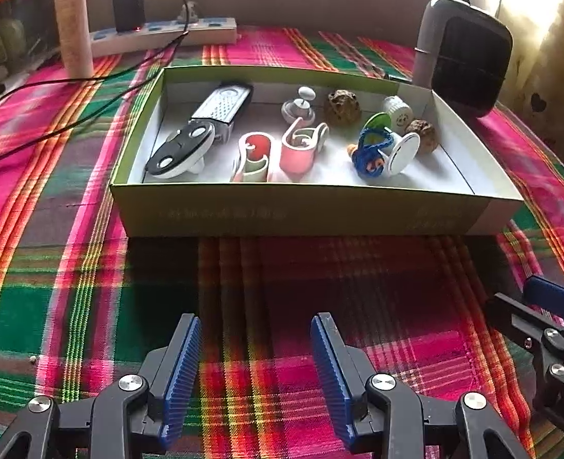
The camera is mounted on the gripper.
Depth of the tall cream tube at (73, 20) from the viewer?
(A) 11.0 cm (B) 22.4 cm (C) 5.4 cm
(B)
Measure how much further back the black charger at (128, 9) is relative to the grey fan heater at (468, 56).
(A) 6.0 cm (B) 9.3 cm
(A)
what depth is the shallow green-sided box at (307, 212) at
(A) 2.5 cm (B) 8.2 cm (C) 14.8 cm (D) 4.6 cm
(C)
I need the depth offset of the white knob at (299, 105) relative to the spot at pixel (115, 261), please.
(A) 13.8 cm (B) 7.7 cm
(B)
